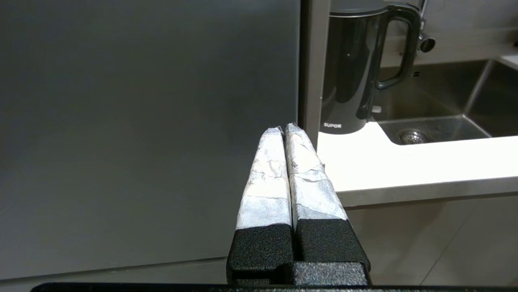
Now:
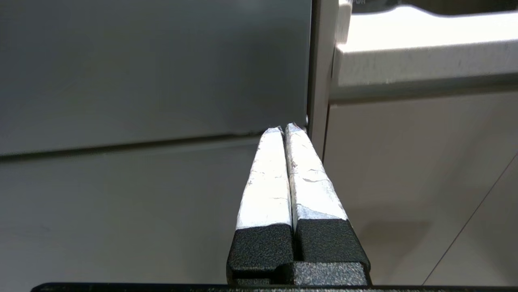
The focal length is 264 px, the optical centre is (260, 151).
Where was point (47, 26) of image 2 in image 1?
[135, 218]
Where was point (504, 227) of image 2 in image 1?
[462, 280]
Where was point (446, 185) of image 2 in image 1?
[409, 256]
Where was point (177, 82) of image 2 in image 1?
[212, 236]
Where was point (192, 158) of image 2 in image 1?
[218, 269]
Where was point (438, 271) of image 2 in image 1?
out of view
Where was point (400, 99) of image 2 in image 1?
[368, 210]
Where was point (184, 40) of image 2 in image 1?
[218, 220]
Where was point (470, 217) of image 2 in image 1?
[432, 274]
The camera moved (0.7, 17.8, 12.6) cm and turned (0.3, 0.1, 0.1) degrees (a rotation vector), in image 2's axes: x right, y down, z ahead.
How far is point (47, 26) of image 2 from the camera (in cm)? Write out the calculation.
In image 1: (135, 218)
Lens distortion: small
Without the rotation = (135, 218) rotated by (-0.3, -0.1, -0.1) degrees = (134, 220)
Parallax in y = 220 - 26 = 194 px
Pixels from centre = 220 - 151 = 69 px
Depth = (focal length * move down - pixels from centre * move ahead) / parallax = (264 * 17.8 - 69 * 12.6) / 194 = (4699.2 - 869.4) / 194 = 3829.8 / 194 = 19.7 cm
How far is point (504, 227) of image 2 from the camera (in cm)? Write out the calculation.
In image 1: (462, 280)
Lens distortion: small
Without the rotation = (462, 280) rotated by (-0.3, -0.1, -0.1) degrees = (462, 281)
Parallax in y = 281 - 227 = 54 px
Pixels from centre = 281 - 151 = 130 px
Depth = (focal length * move down - pixels from centre * move ahead) / parallax = (264 * 17.8 - 130 * 12.6) / 54 = (4699.2 - 1638) / 54 = 3061.2 / 54 = 56.7 cm
